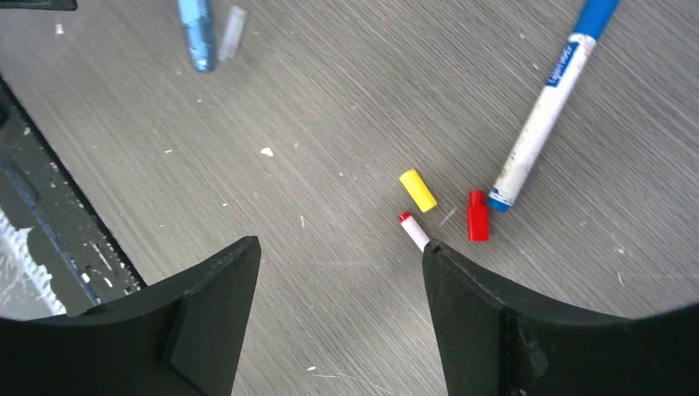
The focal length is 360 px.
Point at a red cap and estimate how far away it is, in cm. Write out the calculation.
Pixel: (476, 210)
Edge pixels: (476, 191), (478, 241)
Span in pixels = √((478 - 476)² + (241 - 191)²) = 50 px
Real span ≈ 3.3 cm
Distance = focal length × real span / span in pixels = 360 × 3.3 / 50 = 23.8 cm
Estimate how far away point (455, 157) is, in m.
0.247
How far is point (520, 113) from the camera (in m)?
0.231
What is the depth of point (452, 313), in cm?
10.9
